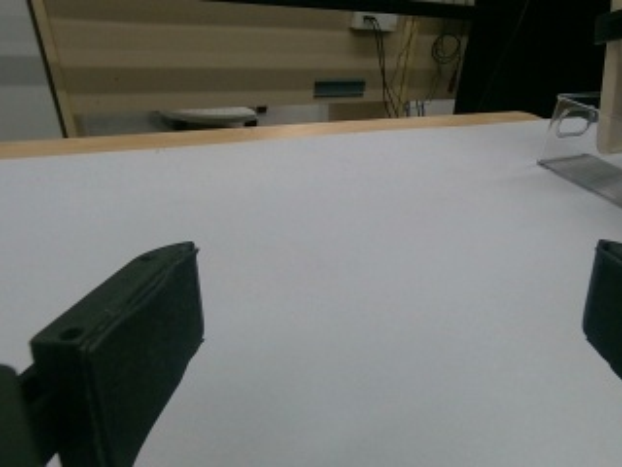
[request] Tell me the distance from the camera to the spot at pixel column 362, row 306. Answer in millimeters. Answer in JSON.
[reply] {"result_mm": 234}
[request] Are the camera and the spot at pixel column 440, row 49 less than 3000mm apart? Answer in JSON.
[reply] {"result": true}
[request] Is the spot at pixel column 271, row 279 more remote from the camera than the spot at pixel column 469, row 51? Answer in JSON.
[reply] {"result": false}
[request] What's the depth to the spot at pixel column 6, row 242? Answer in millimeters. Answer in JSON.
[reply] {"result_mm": 267}
